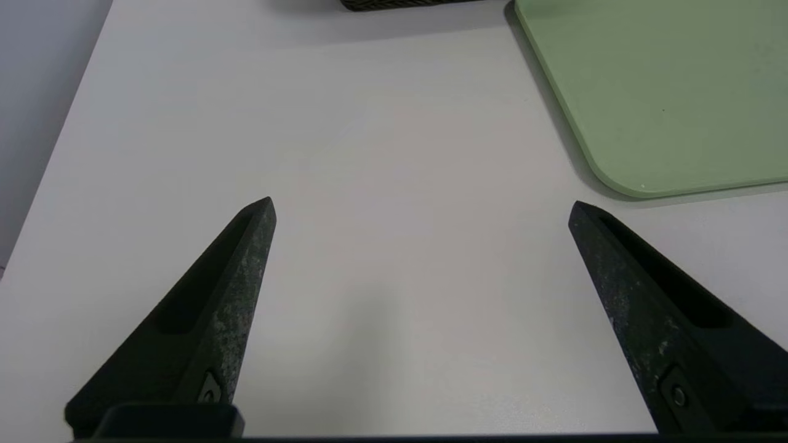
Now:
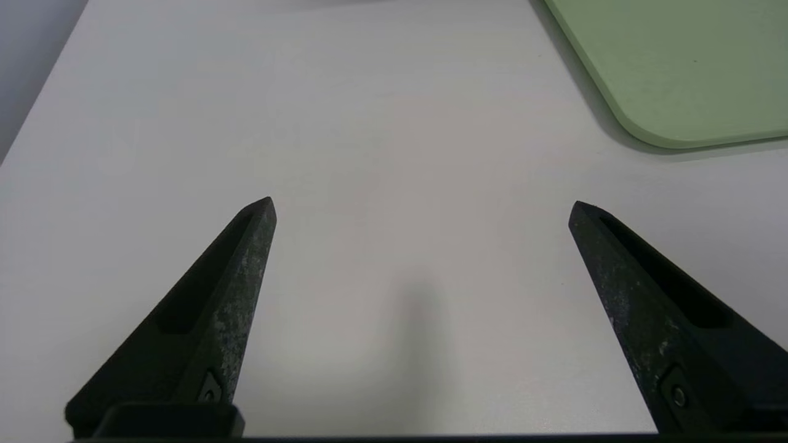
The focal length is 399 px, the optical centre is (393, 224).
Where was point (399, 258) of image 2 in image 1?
[395, 297]
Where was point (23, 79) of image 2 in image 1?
[44, 114]
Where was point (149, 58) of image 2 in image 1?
[162, 93]
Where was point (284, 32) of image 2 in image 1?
[288, 70]
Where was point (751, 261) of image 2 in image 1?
hidden
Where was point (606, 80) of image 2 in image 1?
[582, 127]
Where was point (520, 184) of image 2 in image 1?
[502, 228]
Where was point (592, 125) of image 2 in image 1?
[568, 171]
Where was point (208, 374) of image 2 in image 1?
on the gripper
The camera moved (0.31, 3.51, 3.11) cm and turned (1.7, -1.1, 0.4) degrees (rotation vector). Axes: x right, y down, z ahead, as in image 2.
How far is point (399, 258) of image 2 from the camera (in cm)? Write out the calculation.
Same point in image 1: (395, 297)
Lens distortion: small
Corrected for the turn = (395, 297) rotated by (-1.7, 1.1, -0.4) degrees = (403, 309)
Parallax in y = 309 - 258 = 51 px
Pixels from centre = 309 - 224 = 85 px
Depth = (focal length * move down - pixels from centre * move ahead) / parallax = (399 * 3.51 - 85 * 3.11) / 51 = (1400.49 - 264.35) / 51 = 1136.14 / 51 = 22.3 cm
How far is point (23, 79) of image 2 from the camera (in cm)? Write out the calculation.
Same point in image 1: (44, 114)
Lens distortion: small
Corrected for the turn = (44, 114) rotated by (-1.7, 1.1, -0.4) degrees = (59, 131)
Parallax in y = 131 - 79 = 52 px
Pixels from centre = 131 - 224 = -93 px
Depth = (focal length * move down - pixels from centre * move ahead) / parallax = (399 * 3.51 - (-93) * 3.11) / 52 = (1400.49 - (-289.23)) / 52 = 1689.72 / 52 = 32.5 cm
